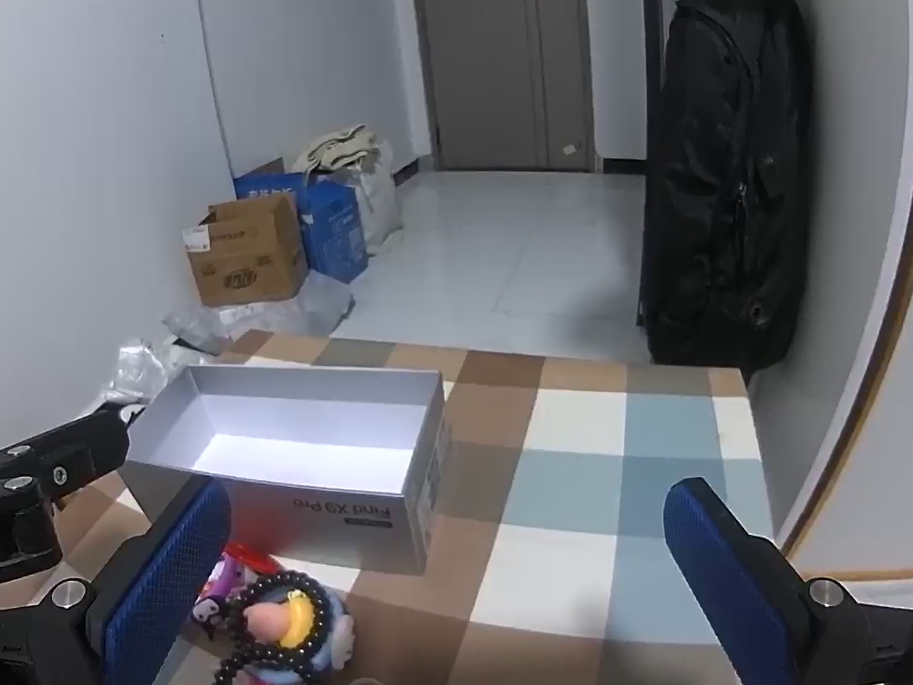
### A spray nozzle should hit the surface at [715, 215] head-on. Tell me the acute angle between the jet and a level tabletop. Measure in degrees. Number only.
3

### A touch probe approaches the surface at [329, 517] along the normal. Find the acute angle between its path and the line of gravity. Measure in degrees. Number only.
90

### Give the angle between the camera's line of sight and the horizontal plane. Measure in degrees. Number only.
31

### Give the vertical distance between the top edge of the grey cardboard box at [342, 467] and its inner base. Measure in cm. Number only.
6.0

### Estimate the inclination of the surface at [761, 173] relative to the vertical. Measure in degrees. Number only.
4

